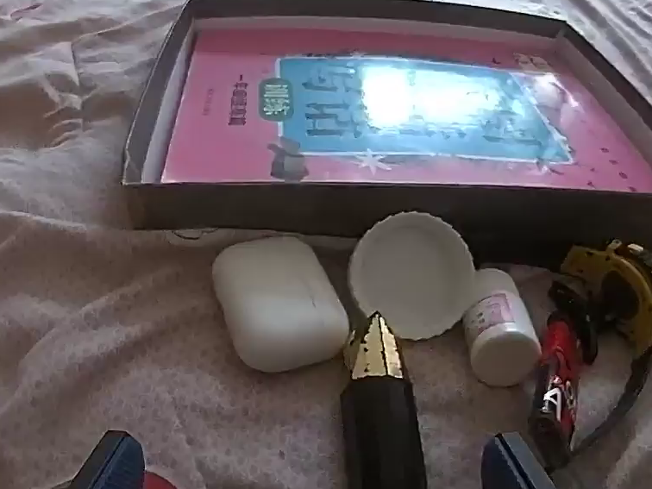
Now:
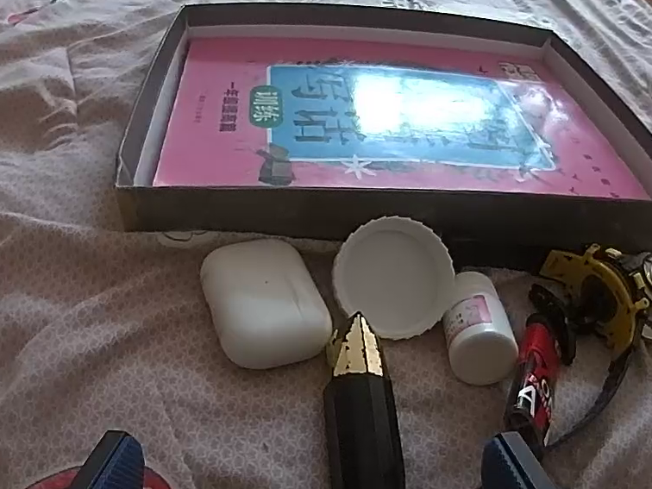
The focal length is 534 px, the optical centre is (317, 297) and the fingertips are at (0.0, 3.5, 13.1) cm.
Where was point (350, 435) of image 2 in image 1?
[369, 441]
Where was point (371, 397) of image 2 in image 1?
[391, 400]
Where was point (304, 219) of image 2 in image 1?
[318, 215]
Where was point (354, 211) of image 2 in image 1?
[368, 207]
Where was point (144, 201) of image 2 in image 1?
[152, 198]
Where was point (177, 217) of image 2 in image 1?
[186, 215]
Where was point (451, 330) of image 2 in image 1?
[472, 330]
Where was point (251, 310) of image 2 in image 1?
[265, 310]
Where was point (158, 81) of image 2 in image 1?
[165, 74]
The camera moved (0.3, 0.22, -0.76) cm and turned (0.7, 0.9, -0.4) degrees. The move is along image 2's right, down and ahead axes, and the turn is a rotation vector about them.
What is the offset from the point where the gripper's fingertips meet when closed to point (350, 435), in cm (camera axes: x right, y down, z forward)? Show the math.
Same point in image 1: (369, 441)
Lens distortion: small
With the camera's turn undone = (369, 441) rotated by (-0.7, -0.9, 0.4) degrees = (360, 448)
Parallax in y = 448 - 435 = 13 px
Pixels from centre = 448 - 297 = 151 px
Depth = (focal length * move down - pixels from centre * move ahead) / parallax = (534 * 0.22 - 151 * (-0.76)) / 13 = (117.48 - (-114.76)) / 13 = 232.24 / 13 = 17.9 cm
Right of the camera = (x - centre x) * depth / focal length = (350 - 317) * 17.9 / 534 = 1.1 cm
Down from the camera = (y - centre y) * depth / focal length = (435 - 297) * 17.9 / 534 = 4.6 cm
From the fingertips = (right, down, depth) - fingertips = (1.1, 4.6, 17.9) - (0.0, 3.5, 13.1) = (1.1, 1.1, 4.8) cm
Would the fingertips close on that exact spot? no
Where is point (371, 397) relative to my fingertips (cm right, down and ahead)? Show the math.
Same point in image 1: (391, 400)
Lens distortion: small
With the camera's turn undone = (391, 400) rotated by (-0.7, -0.9, 0.4) degrees = (382, 407)
Parallax in x = 382 - 371 = 11 px
Pixels from centre = 382 - 317 = 65 px
Depth = (focal length * move right - pixels from centre * move ahead) / parallax = (534 * 0.3 - 65 * (-0.76)) / 11 = (160.2 - (-49.4)) / 11 = 209.6 / 11 = 19.1 cm
Right of the camera = (x - centre x) * depth / focal length = (371 - 317) * 19.1 / 534 = 1.9 cm
Down from the camera = (y - centre y) * depth / focal length = (397 - 297) * 19.1 / 534 = 3.6 cm
From the fingertips = (right, down, depth) - fingertips = (1.9, 3.6, 19.1) - (0.0, 3.5, 13.1) = (1.9, 0.1, 6.0) cm
Would the fingertips close on that exact spot? no
